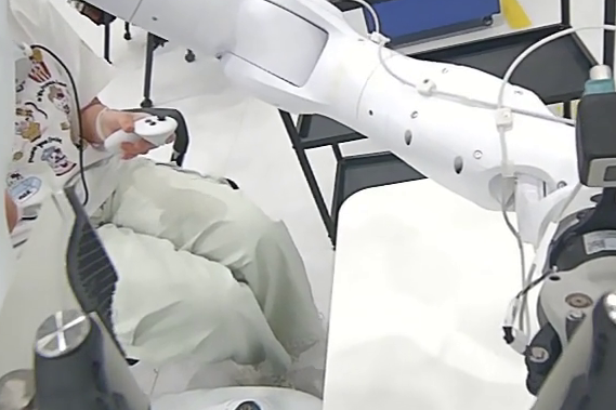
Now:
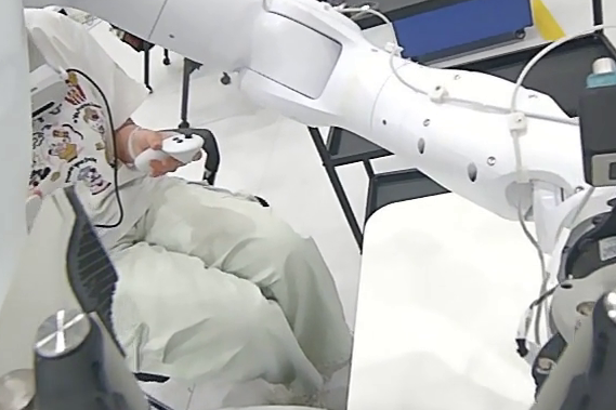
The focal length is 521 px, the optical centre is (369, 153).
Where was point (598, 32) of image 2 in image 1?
[566, 25]
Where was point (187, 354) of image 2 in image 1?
[157, 336]
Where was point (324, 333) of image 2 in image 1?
[293, 314]
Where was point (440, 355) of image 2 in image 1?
[414, 337]
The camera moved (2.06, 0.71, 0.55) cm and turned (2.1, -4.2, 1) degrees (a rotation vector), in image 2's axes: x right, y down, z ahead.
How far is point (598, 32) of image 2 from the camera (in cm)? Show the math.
Same point in image 1: (566, 25)
Lens distortion: small
With the camera's turn undone = (566, 25) rotated by (-2.1, 4.2, -1) degrees = (607, 38)
Parallax in x = 607 − 598 = 9 px, too small to triangulate
Depth ≈ 131.0 cm
